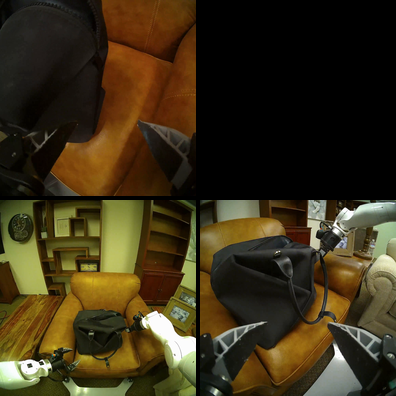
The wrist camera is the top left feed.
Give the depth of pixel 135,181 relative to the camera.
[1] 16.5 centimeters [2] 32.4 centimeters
[1]
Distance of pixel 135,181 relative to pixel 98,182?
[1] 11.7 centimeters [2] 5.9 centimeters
[1]
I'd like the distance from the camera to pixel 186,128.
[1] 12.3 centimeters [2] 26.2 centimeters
[1]
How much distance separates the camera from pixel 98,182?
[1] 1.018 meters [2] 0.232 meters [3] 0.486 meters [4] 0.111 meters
[2]
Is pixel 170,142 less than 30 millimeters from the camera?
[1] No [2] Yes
[1]
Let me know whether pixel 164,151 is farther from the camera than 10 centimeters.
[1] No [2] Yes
[1]
